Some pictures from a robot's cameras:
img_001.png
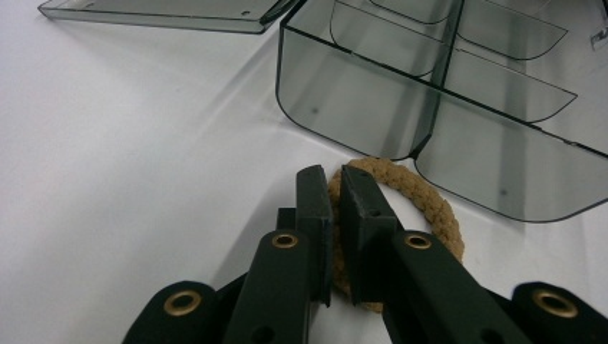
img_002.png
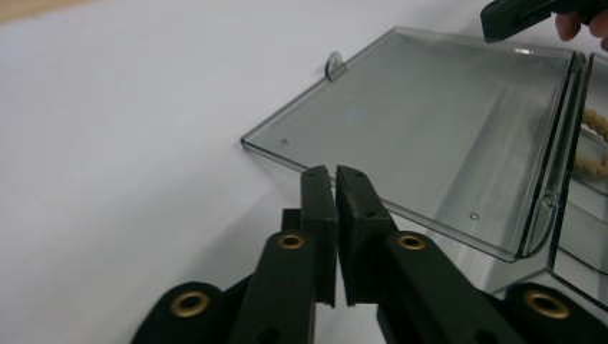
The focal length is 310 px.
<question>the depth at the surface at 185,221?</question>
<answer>Around 129 millimetres.</answer>
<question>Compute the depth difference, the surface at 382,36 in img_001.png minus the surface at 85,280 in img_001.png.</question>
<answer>About 85 millimetres.</answer>
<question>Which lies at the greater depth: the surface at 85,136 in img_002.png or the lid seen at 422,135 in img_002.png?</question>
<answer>The lid seen at 422,135 in img_002.png, it's more distant.</answer>
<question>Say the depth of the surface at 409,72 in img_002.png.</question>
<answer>Approximately 224 millimetres.</answer>
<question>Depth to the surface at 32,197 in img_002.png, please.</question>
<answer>About 125 millimetres.</answer>
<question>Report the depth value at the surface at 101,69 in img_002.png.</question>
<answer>Around 177 millimetres.</answer>
